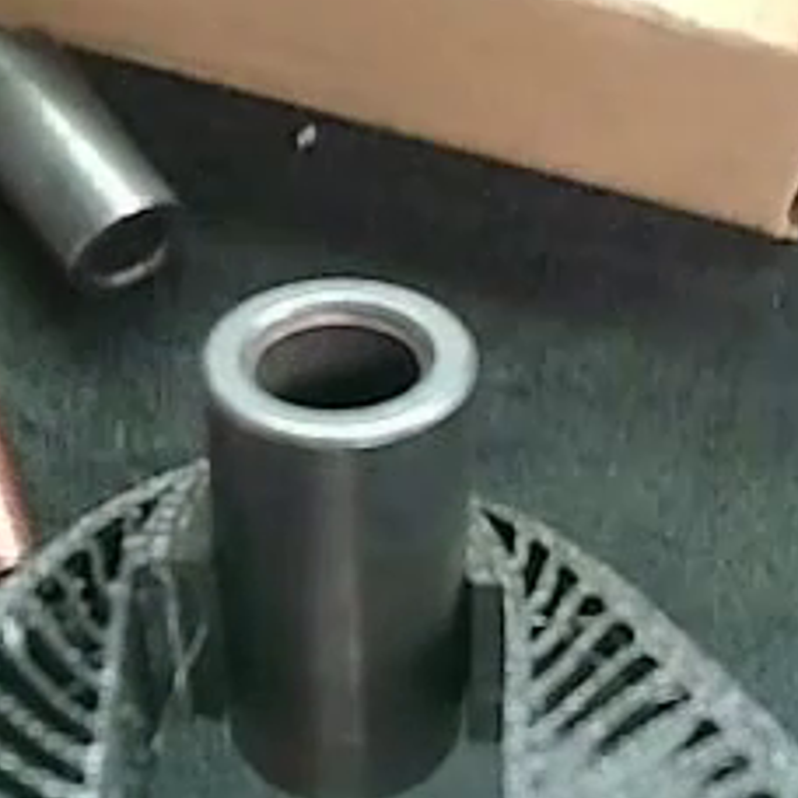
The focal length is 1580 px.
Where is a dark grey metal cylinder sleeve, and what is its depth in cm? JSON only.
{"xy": [344, 379], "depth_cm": 12.0}
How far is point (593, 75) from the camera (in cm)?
19.4
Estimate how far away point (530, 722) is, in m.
0.103
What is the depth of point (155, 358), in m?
0.210
